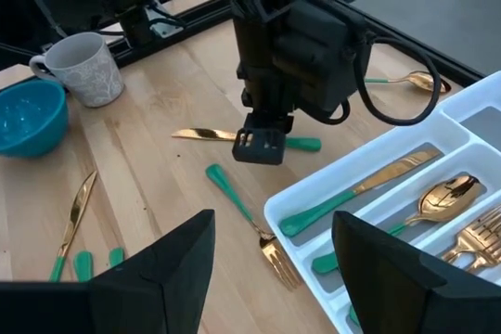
(1) If the camera wanted to lean toward the tray at pixel <481, 128>, which way would it lean, right or left?
(A) left
(B) right
Solution: (B)
(2) Taking min over x of the image's centre point and the tray at pixel <481, 128>, which would be picked, the object or the centre?
(A) the object
(B) the centre
Solution: (B)
